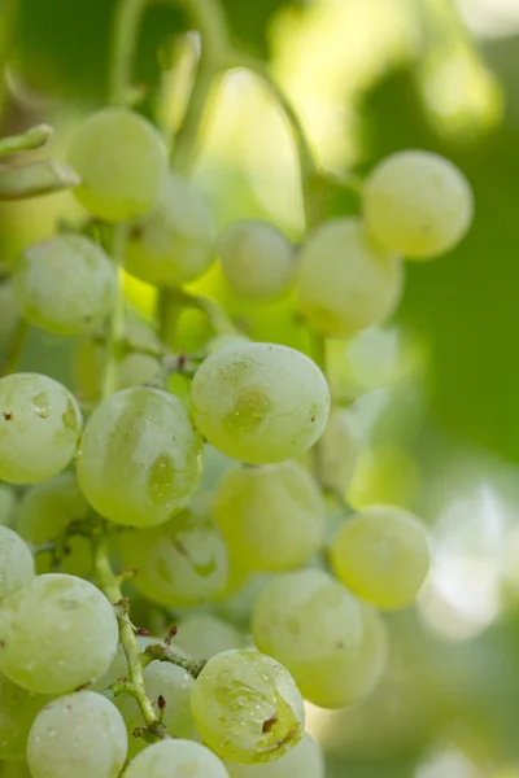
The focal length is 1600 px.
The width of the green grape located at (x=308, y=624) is 15 millimetres.
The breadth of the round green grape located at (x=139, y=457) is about 16 millimetres.
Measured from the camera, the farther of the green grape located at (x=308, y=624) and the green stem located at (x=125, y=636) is the green grape.
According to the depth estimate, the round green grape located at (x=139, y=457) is 212 millimetres from the camera.
